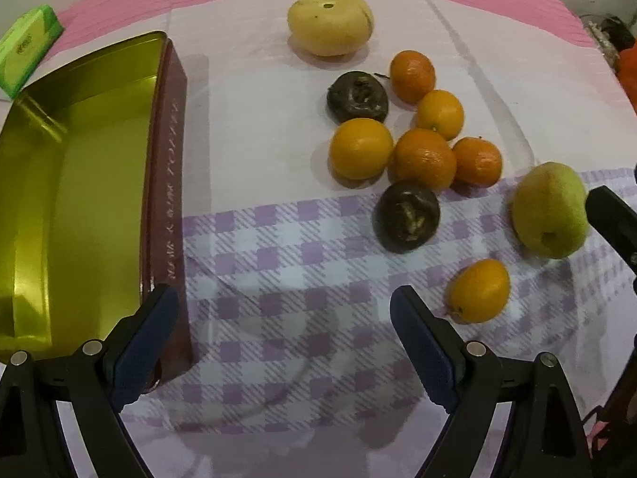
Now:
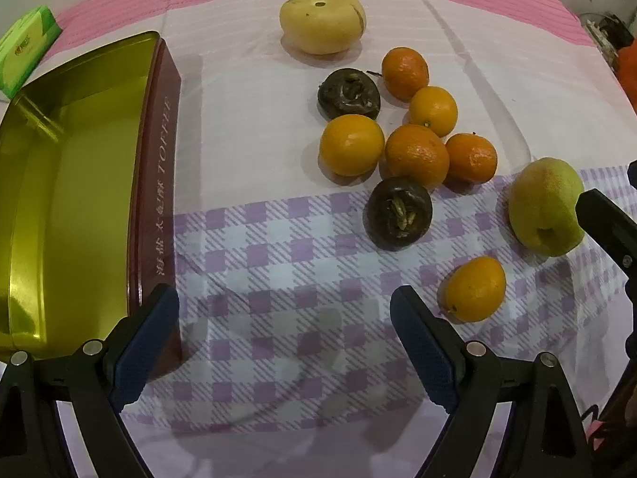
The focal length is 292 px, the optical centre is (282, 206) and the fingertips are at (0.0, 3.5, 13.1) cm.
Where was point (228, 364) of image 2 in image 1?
[238, 366]
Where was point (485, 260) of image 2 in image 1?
[490, 262]
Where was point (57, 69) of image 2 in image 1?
[61, 69]
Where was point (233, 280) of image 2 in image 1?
[243, 283]
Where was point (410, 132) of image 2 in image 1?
[419, 136]
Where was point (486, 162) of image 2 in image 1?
[491, 166]
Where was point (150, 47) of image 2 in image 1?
[157, 47]
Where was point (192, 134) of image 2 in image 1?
[199, 136]
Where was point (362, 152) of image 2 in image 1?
[371, 156]
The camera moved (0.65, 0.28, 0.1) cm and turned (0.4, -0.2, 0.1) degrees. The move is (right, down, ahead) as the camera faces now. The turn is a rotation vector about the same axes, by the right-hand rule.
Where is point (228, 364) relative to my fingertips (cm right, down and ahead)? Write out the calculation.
Match in image 1: (238, 366)
Lens distortion: too large to triangulate
Estimated depth ~ 14.6 cm
Right of the camera ~ -3.1 cm
Down from the camera ~ 9.0 cm
From the fingertips = (right, down, depth) - fingertips = (-3.1, 9.0, 14.6) - (0.0, 3.5, 13.1) = (-3.1, 5.5, 1.5) cm
Would closing now pinch that exact spot? no
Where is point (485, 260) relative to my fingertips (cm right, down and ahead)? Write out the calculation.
Match in image 1: (490, 262)
Lens distortion: too large to triangulate
Estimated depth ~ 13.8 cm
Right of the camera ~ 11.8 cm
Down from the camera ~ 3.1 cm
From the fingertips = (right, down, depth) - fingertips = (11.8, 3.1, 13.8) - (0.0, 3.5, 13.1) = (11.8, -0.4, 0.7) cm
Would closing now pinch that exact spot? no
